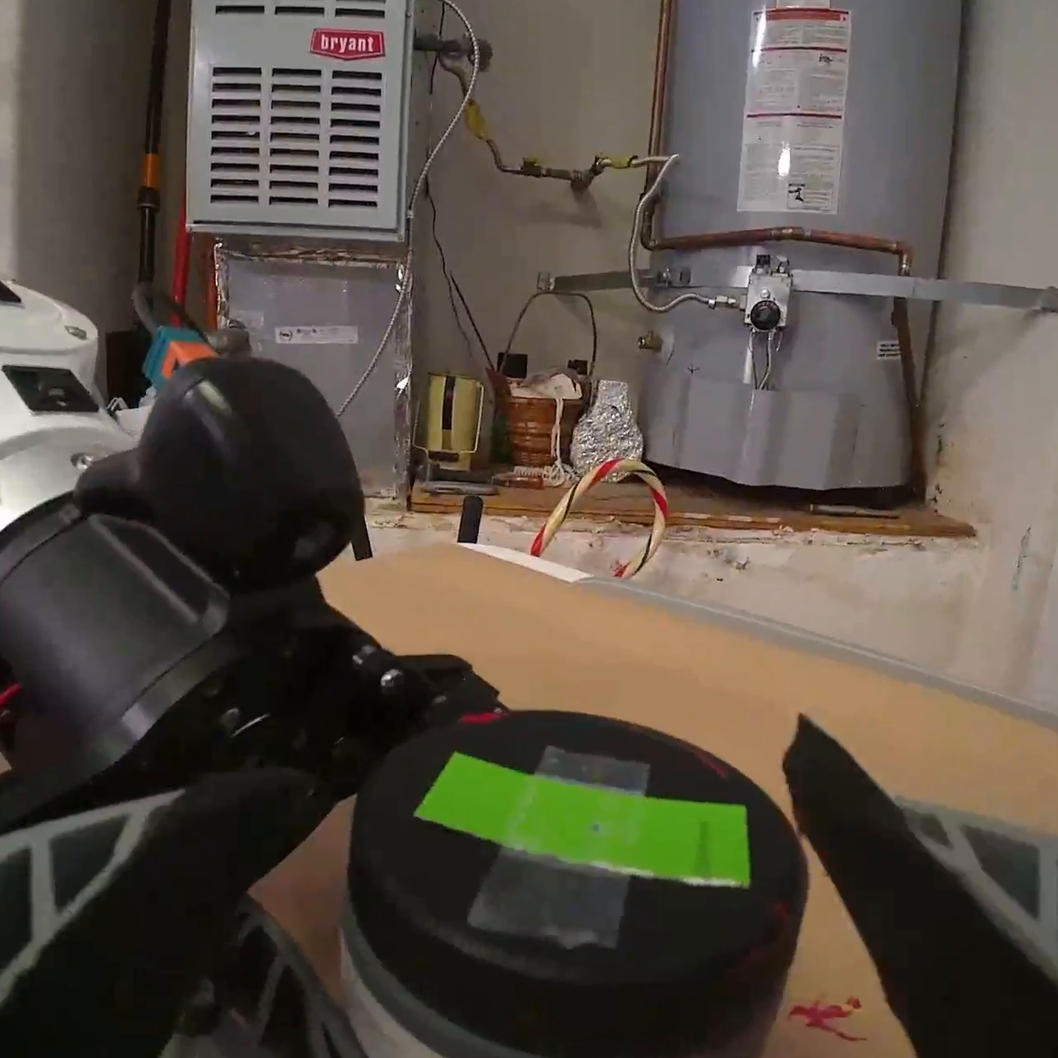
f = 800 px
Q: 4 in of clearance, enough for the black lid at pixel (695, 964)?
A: Yes.
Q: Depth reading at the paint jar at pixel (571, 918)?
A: Approximately 3.8 in.
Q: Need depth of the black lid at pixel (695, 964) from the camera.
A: Approximately 3.6 in.
